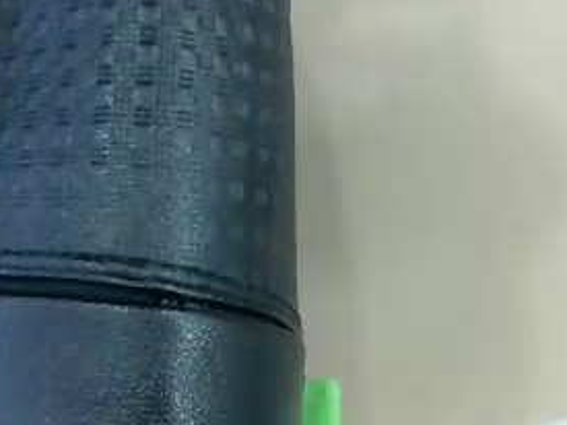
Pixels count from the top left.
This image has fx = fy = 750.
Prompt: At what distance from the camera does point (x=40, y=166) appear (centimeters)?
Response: 10 centimeters or so.

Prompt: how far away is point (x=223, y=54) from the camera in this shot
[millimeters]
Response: 107 millimeters from the camera.

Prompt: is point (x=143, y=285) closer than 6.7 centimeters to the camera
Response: nope

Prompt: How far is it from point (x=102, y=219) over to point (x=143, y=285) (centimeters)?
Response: Around 1 centimeter.

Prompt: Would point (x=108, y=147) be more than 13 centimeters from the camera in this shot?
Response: nope

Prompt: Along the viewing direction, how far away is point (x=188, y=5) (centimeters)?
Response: It's 11 centimeters away.

